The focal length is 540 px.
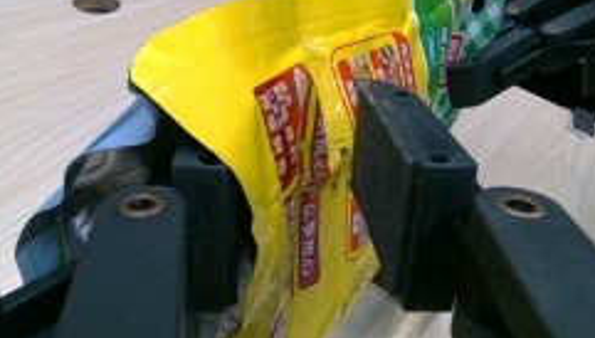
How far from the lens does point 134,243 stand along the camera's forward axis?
0.066m

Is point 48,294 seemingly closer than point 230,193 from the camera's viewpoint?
Yes

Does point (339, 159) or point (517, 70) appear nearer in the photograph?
point (339, 159)

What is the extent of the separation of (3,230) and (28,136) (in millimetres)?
89

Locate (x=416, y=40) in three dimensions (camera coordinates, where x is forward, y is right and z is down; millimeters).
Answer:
(183, 40, -44)

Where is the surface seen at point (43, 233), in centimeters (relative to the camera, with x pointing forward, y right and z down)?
(8.9, -4.3, 1.1)

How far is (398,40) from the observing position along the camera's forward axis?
17.5 cm

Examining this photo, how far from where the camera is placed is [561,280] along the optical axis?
6.3 centimetres

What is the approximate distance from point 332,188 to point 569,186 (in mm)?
393

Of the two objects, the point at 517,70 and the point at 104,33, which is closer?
the point at 517,70

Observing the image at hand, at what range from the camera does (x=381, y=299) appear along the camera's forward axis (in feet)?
1.089

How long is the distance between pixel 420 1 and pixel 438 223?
0.123 meters

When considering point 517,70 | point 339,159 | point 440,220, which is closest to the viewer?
point 440,220

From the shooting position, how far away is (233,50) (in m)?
0.101

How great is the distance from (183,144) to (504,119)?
0.489m

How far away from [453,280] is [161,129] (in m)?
0.054

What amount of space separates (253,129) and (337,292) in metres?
0.083

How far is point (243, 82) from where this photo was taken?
0.101 metres

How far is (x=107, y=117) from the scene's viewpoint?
41.1cm

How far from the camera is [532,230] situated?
0.072 metres

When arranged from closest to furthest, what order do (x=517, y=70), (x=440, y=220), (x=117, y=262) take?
(x=117, y=262) < (x=440, y=220) < (x=517, y=70)

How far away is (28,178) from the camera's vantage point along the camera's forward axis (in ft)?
1.141

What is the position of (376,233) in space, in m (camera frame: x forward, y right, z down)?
(0.098, 0.014, 0.011)
